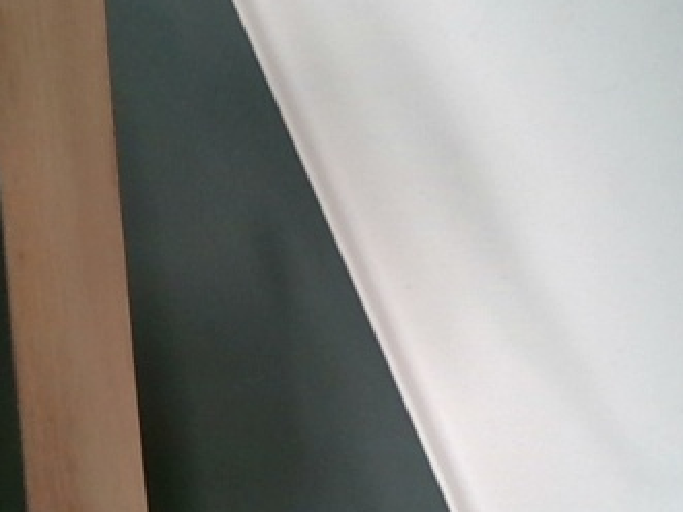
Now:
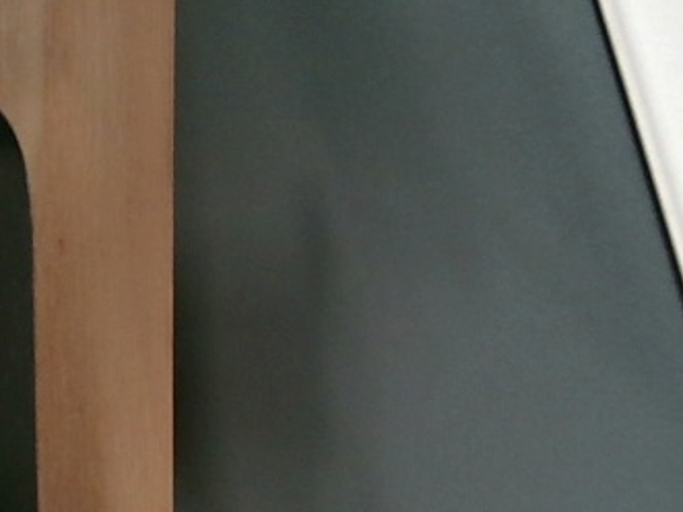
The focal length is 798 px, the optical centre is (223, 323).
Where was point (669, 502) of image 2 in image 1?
[390, 486]
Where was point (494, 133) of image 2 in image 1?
[209, 186]
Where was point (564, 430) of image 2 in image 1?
[299, 434]
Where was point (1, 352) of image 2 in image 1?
moved
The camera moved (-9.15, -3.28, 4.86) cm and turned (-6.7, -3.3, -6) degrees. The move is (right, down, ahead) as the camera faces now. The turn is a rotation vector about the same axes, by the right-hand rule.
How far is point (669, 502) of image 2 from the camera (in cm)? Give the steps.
Match in image 1: (390, 486)
Lens distortion: small
Without the rotation = (390, 486) rotated by (6.7, 3.3, 6) degrees = (422, 411)
Shift in x = 422 − 669 = -247 px
Pixels from centre = 422 − 223 = 199 px
Depth = (focal length × move right − pixels from centre × move ahead) / shift = (798 × (-9.15) − 199 × 4.86) / (-247) = (-7301.7 − 967.14) / (-247) = -8268.84 / (-247) = 33.5 cm
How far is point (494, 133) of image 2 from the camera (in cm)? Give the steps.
Match in image 1: (209, 186)
Lens distortion: small
Without the rotation = (209, 186) rotated by (6.7, 3.3, 6) degrees = (275, 89)
Shift in x = 275 − 494 = -219 px
Pixels from centre = 275 − 223 = 52 px
Depth = (focal length × move right − pixels from centre × move ahead) / shift = (798 × (-9.15) − 52 × 4.86) / (-219) = (-7301.7 − 252.72) / (-219) = -7554.42 / (-219) = 34.5 cm
